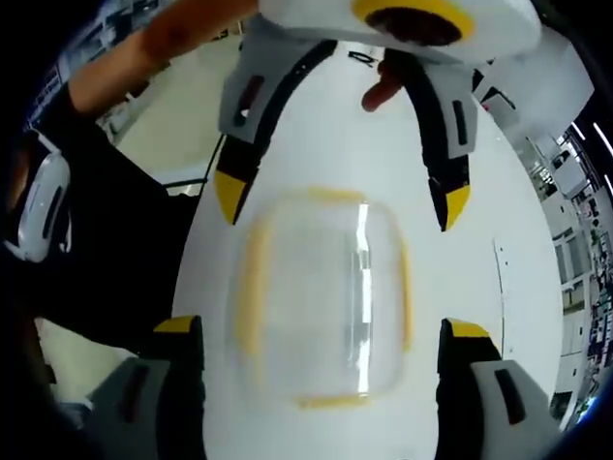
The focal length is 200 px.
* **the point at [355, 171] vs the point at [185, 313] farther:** the point at [355, 171]
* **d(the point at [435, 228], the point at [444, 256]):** 5.1 centimeters
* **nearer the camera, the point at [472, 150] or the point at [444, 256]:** the point at [472, 150]
